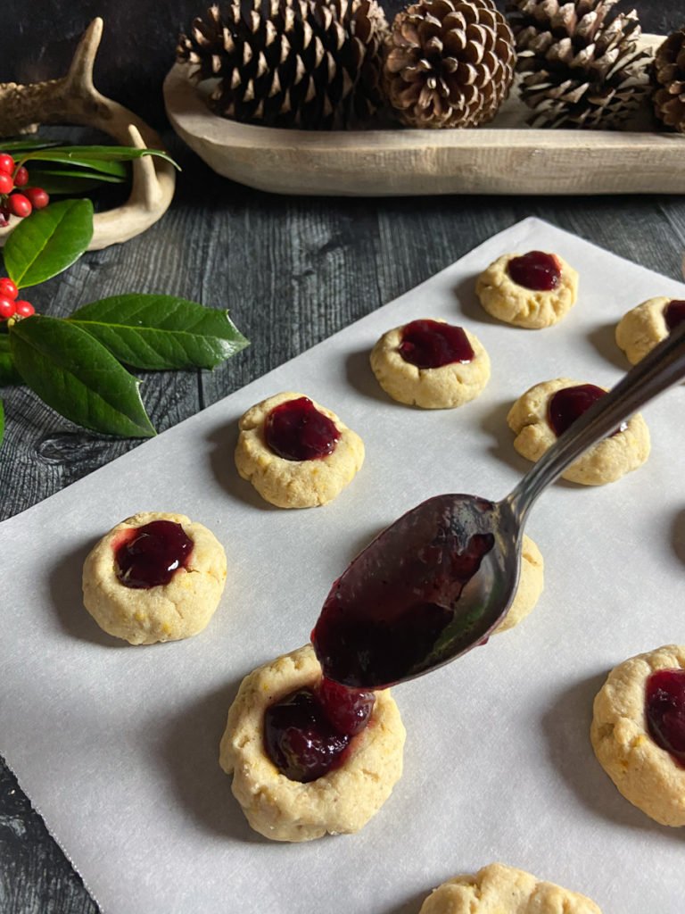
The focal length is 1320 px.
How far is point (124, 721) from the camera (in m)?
0.33
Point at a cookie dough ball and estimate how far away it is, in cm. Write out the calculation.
Pixel: (324, 793)
Opposite edges: (230, 709), (380, 807)
Size in pixels = √((380 - 230)² + (807 - 709)²) = 179 px
Physical size ≈ 4.3 cm
Distance from the camera = focal length · physical size / size in pixels = 1320 · 4.3 / 179 = 31.7 cm
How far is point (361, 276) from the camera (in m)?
0.46
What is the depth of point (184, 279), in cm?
45.9
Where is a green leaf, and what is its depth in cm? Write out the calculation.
Pixel: (160, 331)
Opposite edges: (69, 318), (248, 344)
Size in pixels = √((248 - 69)² + (344 - 318)²) = 181 px
Physical size ≈ 5.6 cm
Distance from the camera = focal length · physical size / size in pixels = 1320 · 5.6 / 181 = 40.8 cm
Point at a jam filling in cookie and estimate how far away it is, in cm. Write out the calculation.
Pixel: (314, 728)
Opposite edges: (271, 760), (372, 692)
Size in pixels = √((372 - 271)² + (760 - 692)²) = 122 px
Physical size ≈ 2.9 cm
Distance from the camera = focal length · physical size / size in pixels = 1320 · 2.9 / 122 = 31.4 cm
